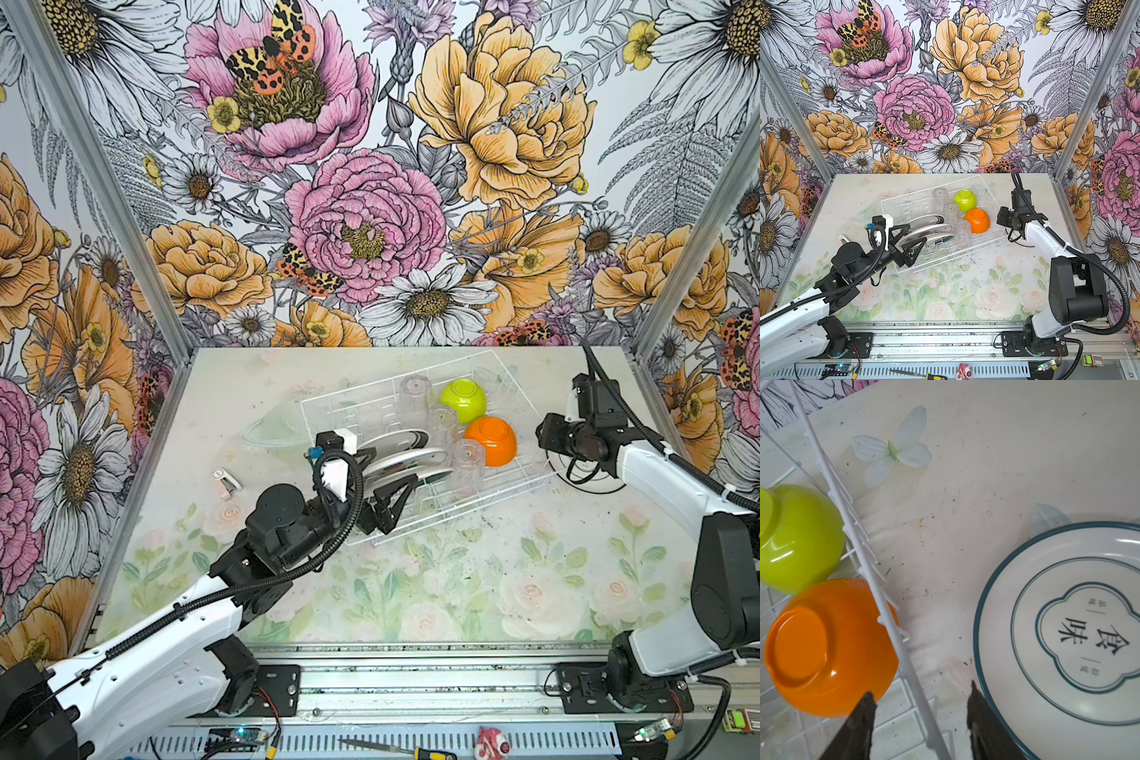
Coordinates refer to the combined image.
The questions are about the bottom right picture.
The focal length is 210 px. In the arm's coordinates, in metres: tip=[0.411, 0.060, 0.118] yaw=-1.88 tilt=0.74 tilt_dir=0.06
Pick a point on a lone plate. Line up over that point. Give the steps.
Lone plate: pixel (1099, 630)
Where the gripper would land: (955, 665)
Gap right in the image ≈ 0.112 m
Gap up in the image ≈ 0.030 m
Image right, in the arm's axes = (cos(yaw), sin(yaw)) = (cos(-1.88), sin(-1.88)) = (-0.304, -0.953)
Image up, in the arm's axes = (-sin(yaw), cos(yaw)) = (0.953, -0.304)
Move = gap right · image right + gap up · image up = 0.112 · (-0.304, -0.953) + 0.030 · (0.953, -0.304) = (-0.005, -0.116) m
New position = tip + move = (0.411, 0.060) + (-0.005, -0.116) = (0.406, -0.056) m
Distance to move = √((-0.005)² + (-0.116)²) = 0.116 m
Lined up before moving (within 0.02 m)? 0.116 ≥ 0.02, so no
